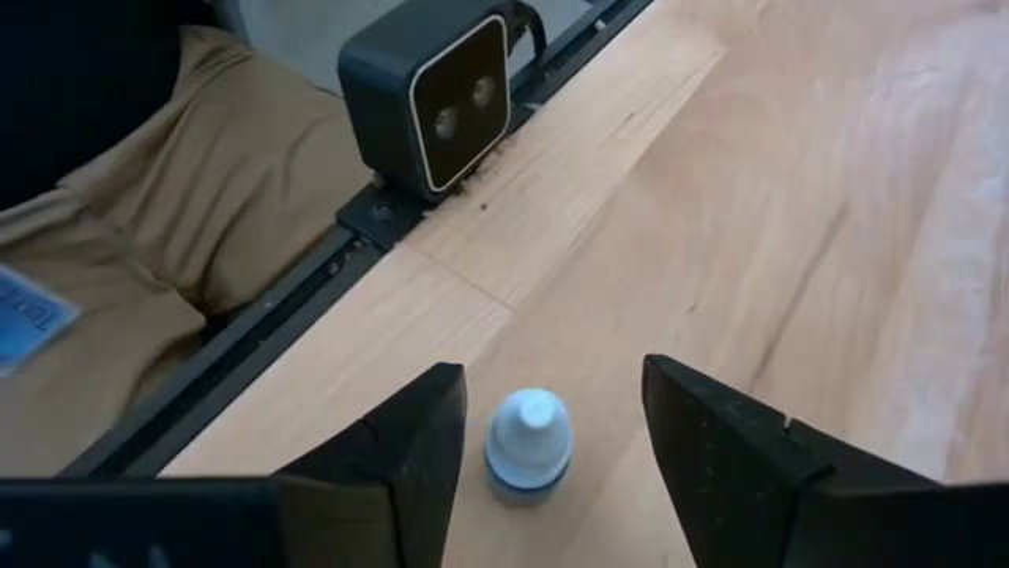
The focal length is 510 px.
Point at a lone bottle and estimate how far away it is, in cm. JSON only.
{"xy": [524, 442], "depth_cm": 11.6}
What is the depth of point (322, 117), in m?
0.46
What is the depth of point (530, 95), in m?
0.20
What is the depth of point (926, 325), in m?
0.15
